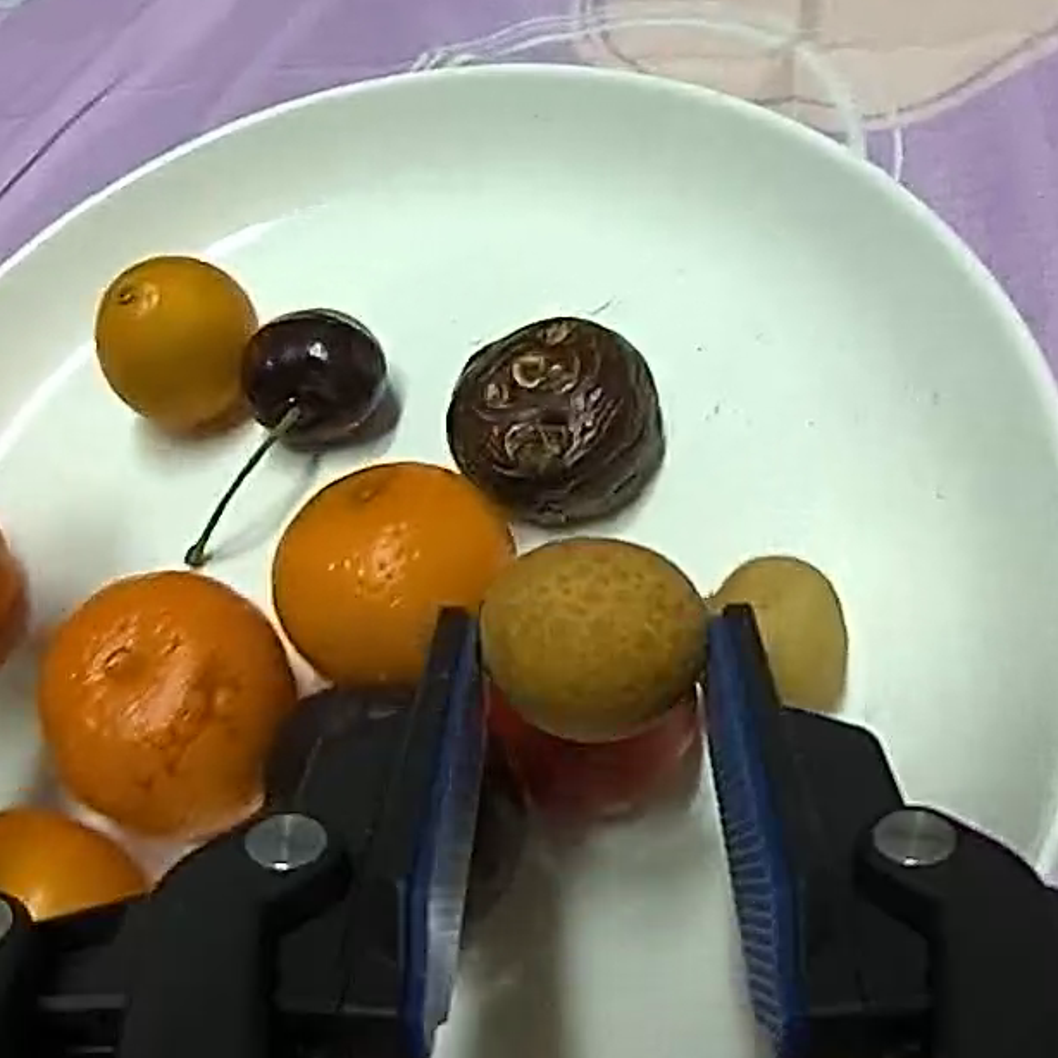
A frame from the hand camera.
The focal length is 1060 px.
Input: Suppose a depth-based mist overlay is applied to the picture. Which of the dark purple round fruit at [316, 371] or the small tan fruit at [593, 628] would be hidden less by the mist?
(1) the small tan fruit
(2) the dark purple round fruit
Output: 1
Input: Assuming the small tan fruit at [593, 628] and the dark purple round fruit at [316, 371] were identical in real size, which would cover fewer pixels, the small tan fruit at [593, 628] or the dark purple round fruit at [316, 371]?
(1) the dark purple round fruit
(2) the small tan fruit
Output: 1
Input: If I want to set a napkin beside the dark purple round fruit at [316, 371] on the side away from the small tan fruit at [593, 628], which side of the dark purple round fruit at [316, 371] is that in the image, right or left?
(1) right
(2) left
Output: 2
Input: To line the dark purple round fruit at [316, 371] up horizontally with the small tan fruit at [593, 628] in the image, which way should it slide, left or right?
(1) left
(2) right
Output: 2
